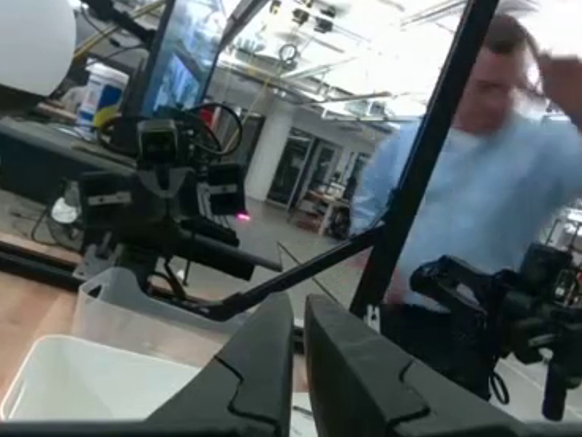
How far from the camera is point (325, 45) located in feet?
14.054

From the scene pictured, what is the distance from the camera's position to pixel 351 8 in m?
4.231

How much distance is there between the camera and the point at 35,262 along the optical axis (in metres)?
0.544

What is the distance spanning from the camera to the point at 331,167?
4.294 m

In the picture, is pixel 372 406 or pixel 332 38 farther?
pixel 332 38

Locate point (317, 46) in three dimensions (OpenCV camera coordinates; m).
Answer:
(0.206, -1.417, 4.279)

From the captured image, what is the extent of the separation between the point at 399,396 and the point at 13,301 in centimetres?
48.9

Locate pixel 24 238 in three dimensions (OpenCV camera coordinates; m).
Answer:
(-0.326, 0.024, 0.600)

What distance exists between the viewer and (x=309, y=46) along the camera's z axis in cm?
428.4

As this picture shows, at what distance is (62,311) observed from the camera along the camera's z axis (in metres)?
0.483

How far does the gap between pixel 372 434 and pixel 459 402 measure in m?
0.011

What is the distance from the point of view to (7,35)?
0.448m

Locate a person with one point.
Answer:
(486,174)

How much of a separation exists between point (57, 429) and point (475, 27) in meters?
0.657

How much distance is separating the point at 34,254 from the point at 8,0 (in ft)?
0.884

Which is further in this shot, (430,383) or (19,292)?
(19,292)

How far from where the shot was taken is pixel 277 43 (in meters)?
4.278

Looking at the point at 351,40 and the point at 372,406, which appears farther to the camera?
the point at 351,40
